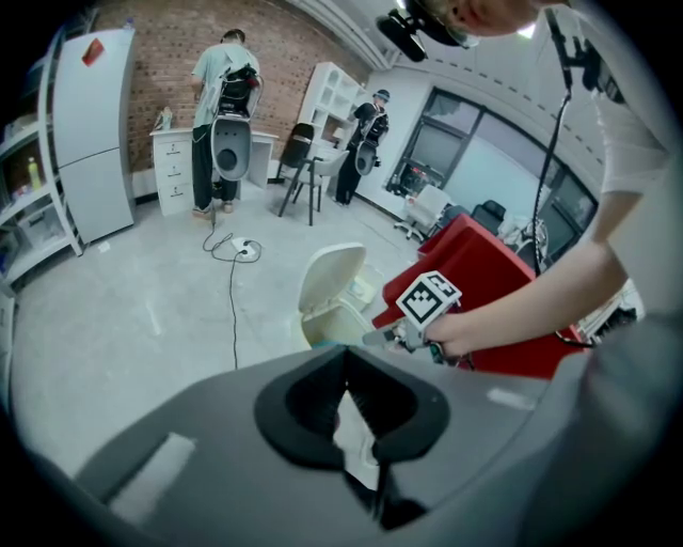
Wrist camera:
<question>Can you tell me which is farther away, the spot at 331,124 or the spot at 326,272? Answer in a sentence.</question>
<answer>The spot at 331,124, it's more distant.</answer>
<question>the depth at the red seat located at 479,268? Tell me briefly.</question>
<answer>Roughly 0.9 feet from the viewpoint.</answer>
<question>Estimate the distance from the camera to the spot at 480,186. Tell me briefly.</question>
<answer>About 6.7 feet.</answer>
